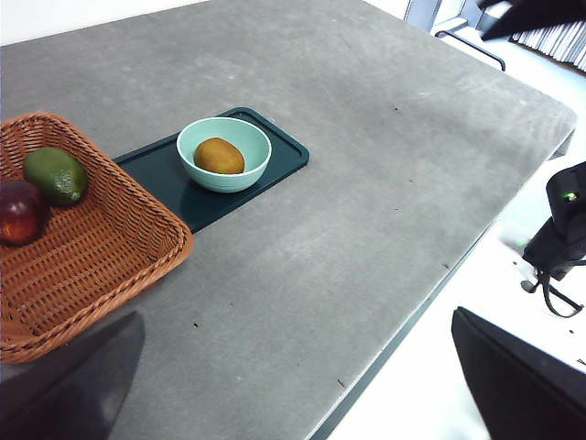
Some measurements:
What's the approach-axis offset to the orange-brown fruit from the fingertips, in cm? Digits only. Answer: 42.7
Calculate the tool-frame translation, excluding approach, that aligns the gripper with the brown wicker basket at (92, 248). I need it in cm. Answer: 22.9 to the left, then 11.9 down
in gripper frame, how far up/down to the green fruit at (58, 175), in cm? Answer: 4.3 down
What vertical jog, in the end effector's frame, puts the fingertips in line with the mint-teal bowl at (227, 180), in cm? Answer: 6.4 down
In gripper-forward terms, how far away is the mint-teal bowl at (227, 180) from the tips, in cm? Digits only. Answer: 40.0
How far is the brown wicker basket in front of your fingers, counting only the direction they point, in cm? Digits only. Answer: 31.5
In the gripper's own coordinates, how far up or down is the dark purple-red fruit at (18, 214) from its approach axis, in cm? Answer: 6.8 down
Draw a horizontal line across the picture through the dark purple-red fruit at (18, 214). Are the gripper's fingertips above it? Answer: Nope.
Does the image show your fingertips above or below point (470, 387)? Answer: Above.
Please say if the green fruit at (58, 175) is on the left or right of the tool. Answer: left
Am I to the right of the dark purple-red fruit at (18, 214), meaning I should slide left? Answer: Yep.
